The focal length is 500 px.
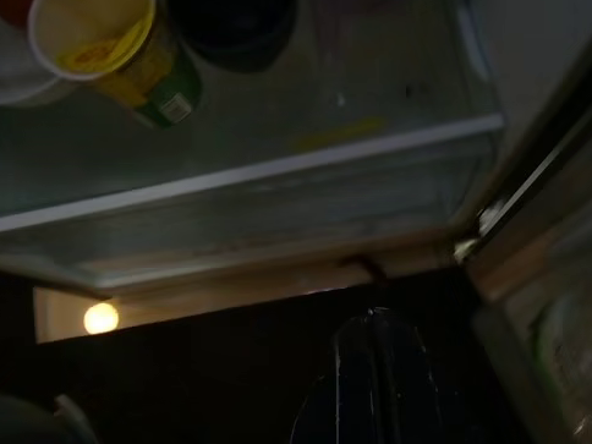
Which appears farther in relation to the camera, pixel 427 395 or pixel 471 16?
pixel 471 16

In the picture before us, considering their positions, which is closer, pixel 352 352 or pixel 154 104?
pixel 352 352

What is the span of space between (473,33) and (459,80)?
0.162ft

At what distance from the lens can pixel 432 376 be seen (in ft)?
0.26

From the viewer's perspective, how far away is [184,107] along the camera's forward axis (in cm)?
41.0

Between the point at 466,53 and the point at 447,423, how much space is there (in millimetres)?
372

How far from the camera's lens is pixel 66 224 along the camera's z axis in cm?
42.5

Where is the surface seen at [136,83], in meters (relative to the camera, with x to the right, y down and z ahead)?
(-0.111, -0.096, 0.356)

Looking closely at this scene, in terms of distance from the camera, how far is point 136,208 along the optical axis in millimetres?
408

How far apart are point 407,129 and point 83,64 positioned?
25.5 centimetres

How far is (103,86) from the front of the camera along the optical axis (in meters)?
0.35

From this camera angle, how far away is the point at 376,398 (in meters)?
0.08

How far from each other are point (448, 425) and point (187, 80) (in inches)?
14.44

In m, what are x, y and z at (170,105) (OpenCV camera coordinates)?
(-0.098, -0.091, 0.400)

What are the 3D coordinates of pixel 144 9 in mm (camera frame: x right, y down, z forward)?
(-107, -152, 365)

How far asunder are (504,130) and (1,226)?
41.0 cm

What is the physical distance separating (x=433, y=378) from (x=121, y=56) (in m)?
0.32

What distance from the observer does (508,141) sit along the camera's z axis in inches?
14.57

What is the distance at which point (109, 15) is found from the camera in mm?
375

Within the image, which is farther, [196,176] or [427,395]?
[196,176]

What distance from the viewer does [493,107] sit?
37.5 cm
